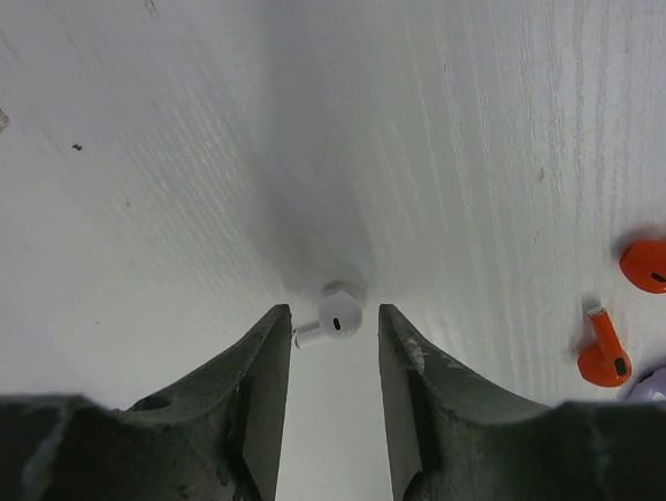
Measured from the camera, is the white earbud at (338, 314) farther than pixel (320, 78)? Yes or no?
Yes.

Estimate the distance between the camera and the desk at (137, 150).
Depth: 13.3 cm.

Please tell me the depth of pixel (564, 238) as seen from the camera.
Maybe 13.4 cm.

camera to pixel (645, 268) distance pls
Pixel (645, 268) sits about 12.9 cm away.

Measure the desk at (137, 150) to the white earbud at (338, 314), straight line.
It comes to 8.2 cm.

